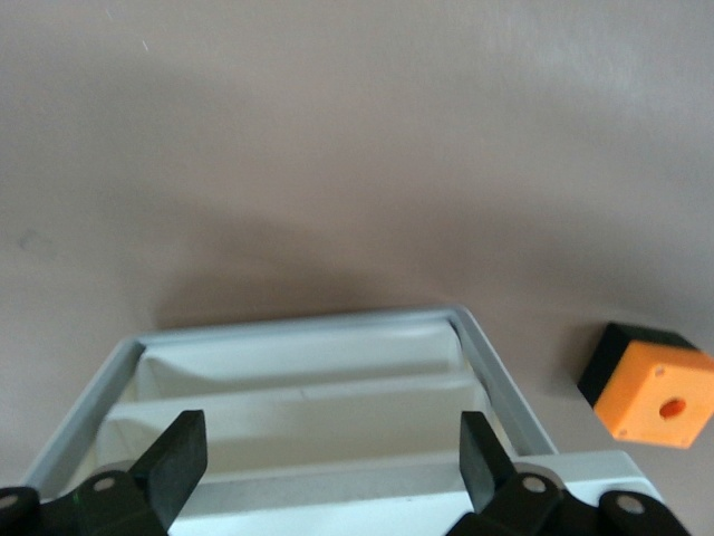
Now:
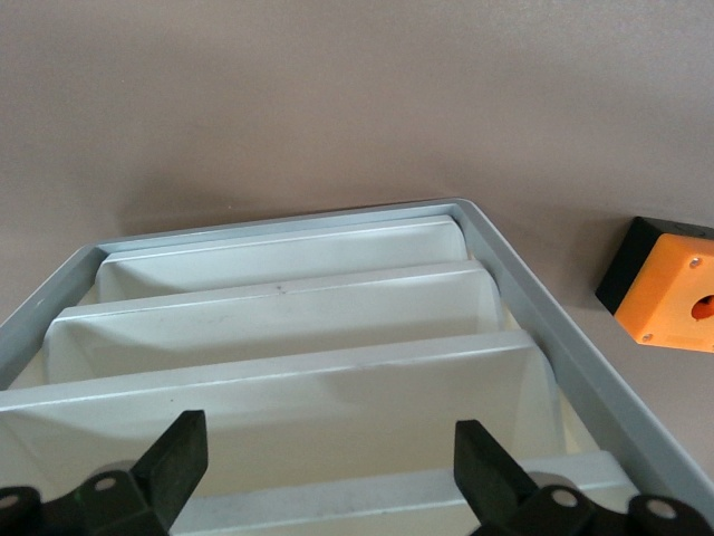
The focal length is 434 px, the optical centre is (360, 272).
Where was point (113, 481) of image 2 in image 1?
on the gripper
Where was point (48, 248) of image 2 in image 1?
[89, 336]
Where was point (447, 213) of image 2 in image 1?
[446, 318]
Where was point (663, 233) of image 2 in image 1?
[632, 340]
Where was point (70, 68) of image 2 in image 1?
[131, 194]
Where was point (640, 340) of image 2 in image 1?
[617, 434]
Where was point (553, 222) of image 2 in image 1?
[539, 325]
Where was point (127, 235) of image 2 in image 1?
[163, 328]
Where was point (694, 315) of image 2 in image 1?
[662, 414]
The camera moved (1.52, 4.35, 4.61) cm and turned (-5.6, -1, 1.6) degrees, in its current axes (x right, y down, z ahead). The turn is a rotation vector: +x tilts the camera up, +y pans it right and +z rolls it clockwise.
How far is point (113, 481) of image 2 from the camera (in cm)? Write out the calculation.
Same point in image 1: it moves with the camera, so can't triangulate
Depth by eye ~ 10.4 cm
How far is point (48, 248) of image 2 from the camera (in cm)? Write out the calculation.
Same point in image 1: (89, 336)
Lens distortion: small
Corrected for the turn = (89, 336) rotated by (5.6, 1, -1.6) degrees = (103, 300)
Shift in x = 103 - 48 = 55 px
Pixels from centre = 103 - 360 = -257 px
Depth = (focal length * move right - pixels from centre * move ahead) / shift = (434 * 1.52 - (-257) * 4.61) / 55 = (659.68 - (-1184.77)) / 55 = 1844.45 / 55 = 33.5 cm
